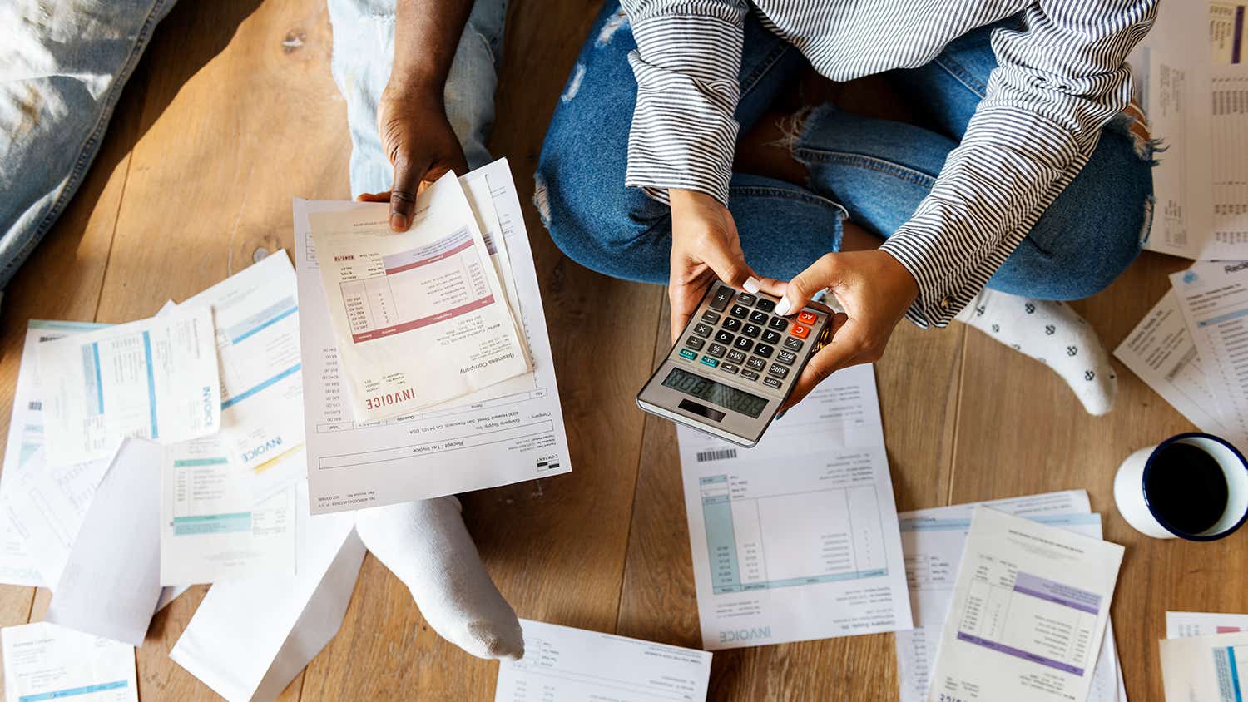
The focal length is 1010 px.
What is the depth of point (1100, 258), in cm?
96.4
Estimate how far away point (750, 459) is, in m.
1.102
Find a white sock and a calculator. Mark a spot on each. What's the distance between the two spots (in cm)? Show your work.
White sock: at (443, 574), depth ≈ 99.6 cm
Calculator: at (734, 363), depth ≈ 84.9 cm
Difference across the image ≈ 34.3 cm
Depth difference = 99.6 − 84.9 = 14.7 cm
Total distance = √(difference across the image² + depth difference²) = √(34.3² + 14.7²) = 37.3 cm
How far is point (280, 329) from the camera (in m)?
1.140
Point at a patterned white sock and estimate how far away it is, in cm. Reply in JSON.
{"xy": [1048, 342], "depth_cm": 107.7}
